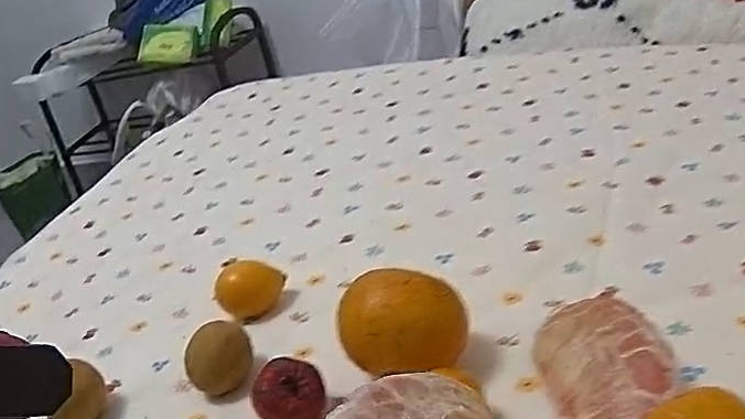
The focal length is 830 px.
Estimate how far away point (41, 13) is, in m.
2.137
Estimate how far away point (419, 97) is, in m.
0.499
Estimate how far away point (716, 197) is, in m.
0.334
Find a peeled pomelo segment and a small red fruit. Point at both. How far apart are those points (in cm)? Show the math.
Peeled pomelo segment: pixel (604, 363), depth ≈ 24.2 cm
Small red fruit: pixel (287, 388), depth ≈ 26.6 cm
Difference in the image plane ≈ 9.8 cm
Depth difference = 26.6 - 24.2 = 2.4 cm
Straight-line distance = sqrt(difference in the image plane^2 + depth difference^2) = sqrt(9.8^2 + 2.4^2) = 10.1 cm
